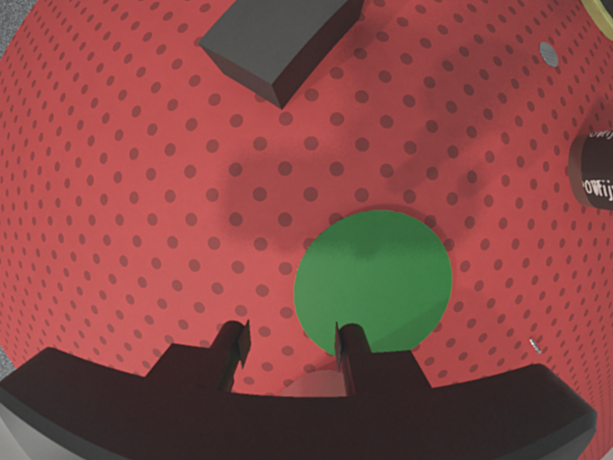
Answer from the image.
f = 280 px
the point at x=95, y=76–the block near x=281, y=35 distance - 6 inches
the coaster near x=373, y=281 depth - 6 inches
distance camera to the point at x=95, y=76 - 6 inches
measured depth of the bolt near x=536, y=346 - 7 inches
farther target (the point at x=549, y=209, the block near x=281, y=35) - the point at x=549, y=209
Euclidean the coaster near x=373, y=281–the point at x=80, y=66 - 11 inches
